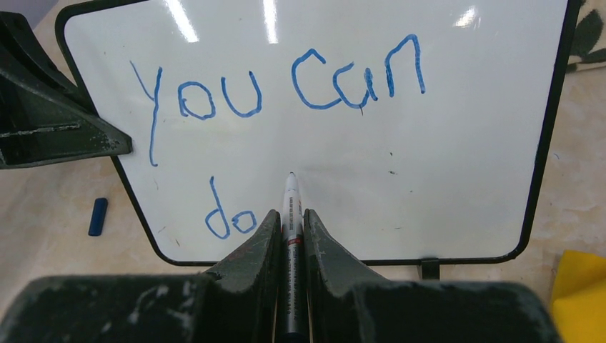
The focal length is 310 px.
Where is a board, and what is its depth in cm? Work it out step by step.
Location: (386, 96)
Opposite edges: (123, 132), (551, 132)
Span in pixels = 551 − 123 = 428 px
Physical span ≈ 28.7 cm
Distance from the camera = focal length × physical span ÷ span in pixels = 310 × 28.7 ÷ 428 = 20.8 cm
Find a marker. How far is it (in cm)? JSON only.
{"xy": [291, 319], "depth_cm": 7.9}
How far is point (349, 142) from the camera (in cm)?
20.7
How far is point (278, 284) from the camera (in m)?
0.096
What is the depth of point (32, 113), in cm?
21.0
